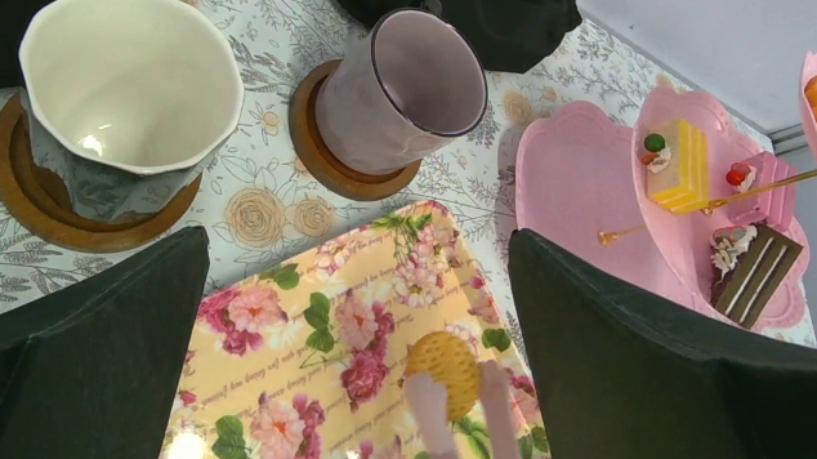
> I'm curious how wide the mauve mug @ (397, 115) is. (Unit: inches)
Approx. 3.2 inches.
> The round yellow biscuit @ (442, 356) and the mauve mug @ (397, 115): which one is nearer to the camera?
The mauve mug.
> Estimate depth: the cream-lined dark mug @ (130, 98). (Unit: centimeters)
Approx. 29.4 centimeters.
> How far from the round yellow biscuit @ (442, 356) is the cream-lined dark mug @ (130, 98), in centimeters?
Approx. 26.1 centimeters.
